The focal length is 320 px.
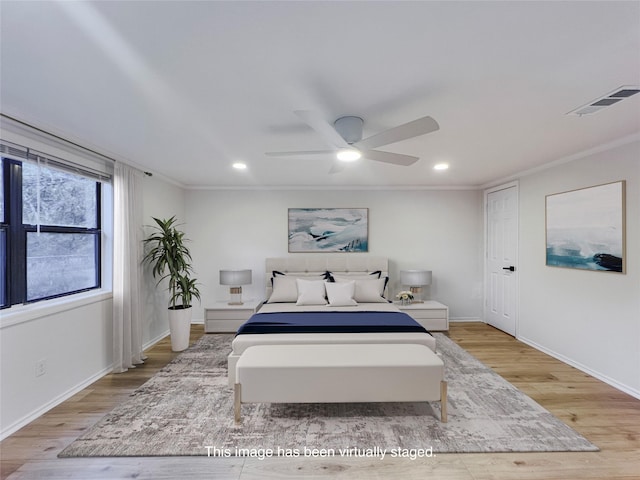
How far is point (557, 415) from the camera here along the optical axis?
8.38ft

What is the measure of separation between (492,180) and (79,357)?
5.70m

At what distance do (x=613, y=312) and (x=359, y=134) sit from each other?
3.08 meters

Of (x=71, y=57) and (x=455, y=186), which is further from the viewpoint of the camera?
(x=455, y=186)

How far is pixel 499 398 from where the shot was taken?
2805 millimetres

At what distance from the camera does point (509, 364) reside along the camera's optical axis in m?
3.64

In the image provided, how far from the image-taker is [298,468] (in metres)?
1.98

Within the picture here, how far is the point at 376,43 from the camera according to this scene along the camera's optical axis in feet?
5.01

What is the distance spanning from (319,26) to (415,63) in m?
0.59

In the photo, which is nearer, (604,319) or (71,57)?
(71,57)

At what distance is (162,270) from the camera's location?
4176 millimetres

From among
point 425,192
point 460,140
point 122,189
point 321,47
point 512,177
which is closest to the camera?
point 321,47

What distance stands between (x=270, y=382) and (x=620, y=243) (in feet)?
11.3

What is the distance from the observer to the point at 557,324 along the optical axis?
152 inches

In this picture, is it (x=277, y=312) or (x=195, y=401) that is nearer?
(x=195, y=401)

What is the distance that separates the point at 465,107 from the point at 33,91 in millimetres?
2865

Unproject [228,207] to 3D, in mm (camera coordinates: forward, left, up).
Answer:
(5395, 1560, 554)

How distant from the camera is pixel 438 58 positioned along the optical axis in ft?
5.41

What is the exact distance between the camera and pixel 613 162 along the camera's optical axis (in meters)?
3.11

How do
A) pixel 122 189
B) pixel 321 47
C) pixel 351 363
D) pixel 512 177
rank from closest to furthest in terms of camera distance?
1. pixel 321 47
2. pixel 351 363
3. pixel 122 189
4. pixel 512 177

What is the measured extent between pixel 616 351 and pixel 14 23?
4989mm

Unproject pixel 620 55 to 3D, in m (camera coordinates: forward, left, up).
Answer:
(1.63, -1.54, 0.95)

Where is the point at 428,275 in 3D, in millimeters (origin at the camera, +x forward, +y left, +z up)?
(5000, -1714, -561)
